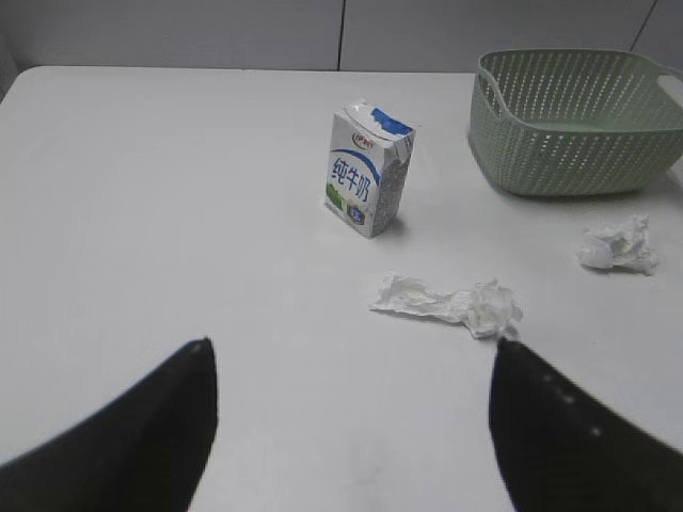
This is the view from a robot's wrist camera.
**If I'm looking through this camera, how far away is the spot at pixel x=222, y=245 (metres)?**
About 0.440 metres from the camera.

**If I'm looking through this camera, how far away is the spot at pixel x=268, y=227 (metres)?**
About 0.460 metres from the camera.

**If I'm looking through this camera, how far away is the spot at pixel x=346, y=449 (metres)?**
About 0.325 metres from the camera.

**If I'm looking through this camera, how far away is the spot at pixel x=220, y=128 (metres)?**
About 0.565 metres from the camera.

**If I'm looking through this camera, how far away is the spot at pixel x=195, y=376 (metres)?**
About 0.104 metres from the camera.

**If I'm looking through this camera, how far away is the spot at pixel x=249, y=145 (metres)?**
About 0.547 metres from the camera.

